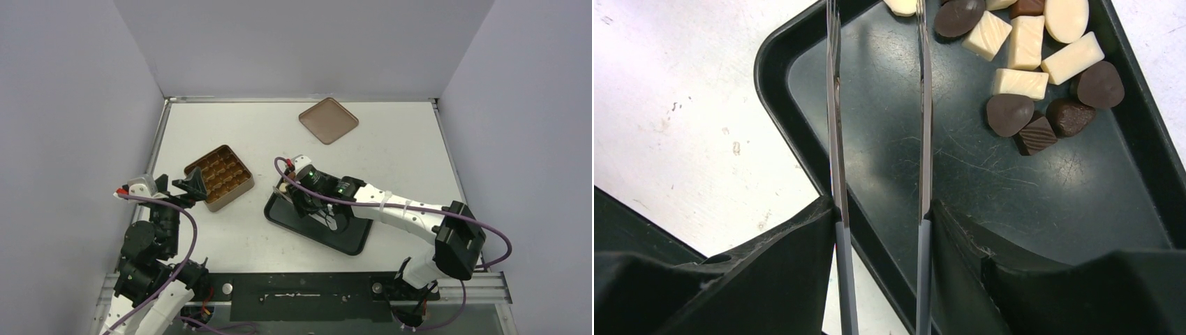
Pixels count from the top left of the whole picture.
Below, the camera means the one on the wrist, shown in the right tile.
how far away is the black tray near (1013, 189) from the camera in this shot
25 cm

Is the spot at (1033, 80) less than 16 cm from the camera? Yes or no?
No

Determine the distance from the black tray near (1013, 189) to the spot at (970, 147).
5 cm

